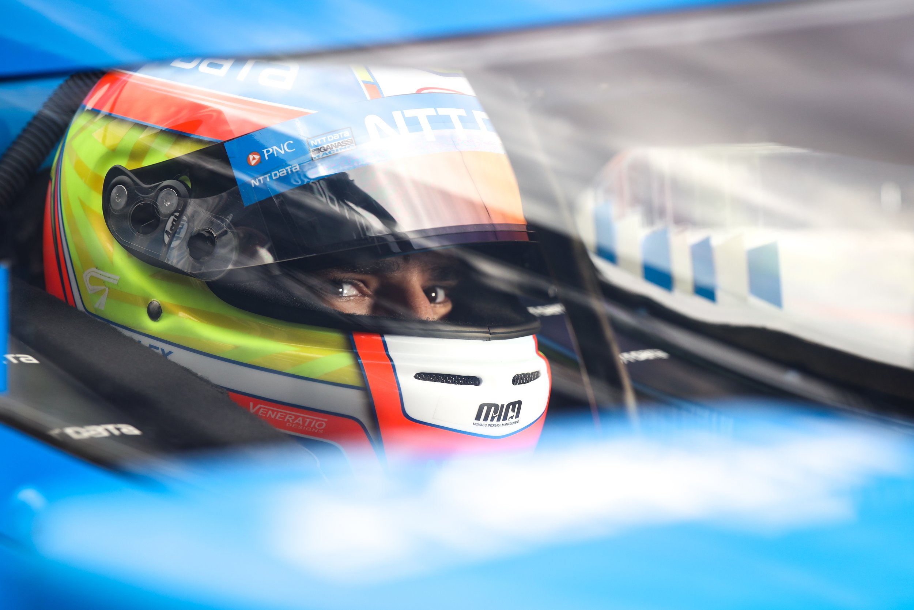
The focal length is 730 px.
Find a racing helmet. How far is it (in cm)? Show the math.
Pixel: (307, 248)
Edges: (70, 131), (548, 369)
Span in the image = √((548 − 70)² + (369 − 131)²) = 534 px
Actual span ≈ 33.9 cm
Depth = focal length × actual span ÷ span in the image = 730 × 33.9 ÷ 534 = 46.3 cm
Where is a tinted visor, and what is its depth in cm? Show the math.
Pixel: (333, 223)
Edges: (102, 205), (527, 238)
Span in the image = √((527 − 102)² + (238 − 205)²) = 426 px
Actual span ≈ 26.4 cm
Depth = focal length × actual span ÷ span in the image = 730 × 26.4 ÷ 426 = 45.2 cm
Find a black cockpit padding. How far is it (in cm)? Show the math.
Pixel: (133, 377)
Edges: (10, 305), (290, 442)
Span in the image = √((290 − 10)² + (442 − 305)²) = 312 px
Actual span ≈ 16.4 cm
Depth = focal length × actual span ÷ span in the image = 730 × 16.4 ÷ 312 = 38.4 cm
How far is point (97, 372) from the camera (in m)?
0.382
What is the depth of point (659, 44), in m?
0.342
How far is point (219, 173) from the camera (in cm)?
44.4
